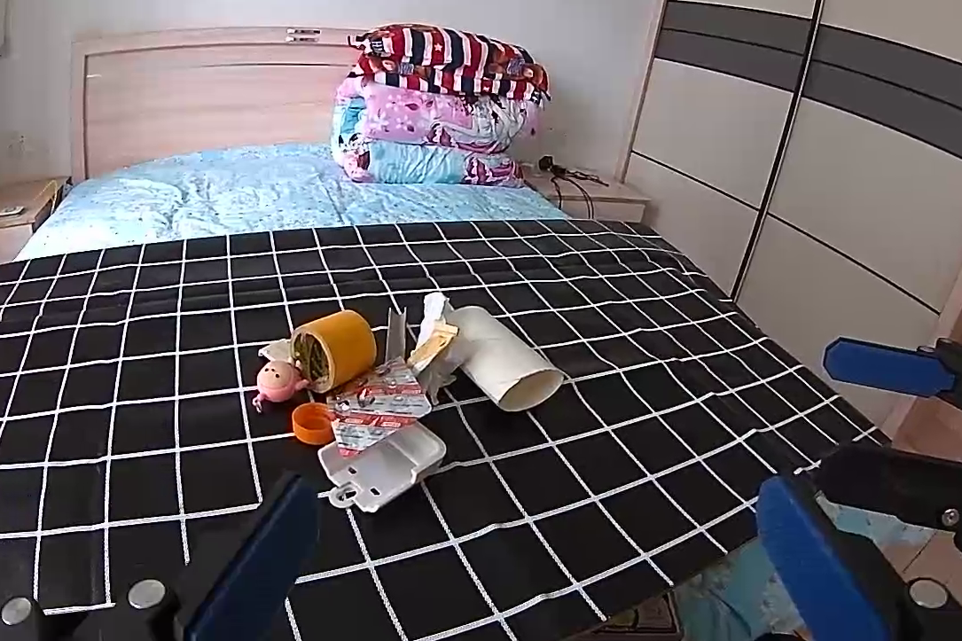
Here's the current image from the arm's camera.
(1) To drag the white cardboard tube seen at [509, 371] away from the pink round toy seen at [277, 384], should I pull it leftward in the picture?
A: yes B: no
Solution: B: no
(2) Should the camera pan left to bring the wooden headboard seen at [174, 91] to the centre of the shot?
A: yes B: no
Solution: A: yes
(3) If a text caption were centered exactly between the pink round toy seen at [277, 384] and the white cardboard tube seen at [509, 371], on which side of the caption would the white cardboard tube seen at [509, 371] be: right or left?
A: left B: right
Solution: B: right
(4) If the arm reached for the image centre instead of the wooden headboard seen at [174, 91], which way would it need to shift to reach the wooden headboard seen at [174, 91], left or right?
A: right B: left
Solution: B: left
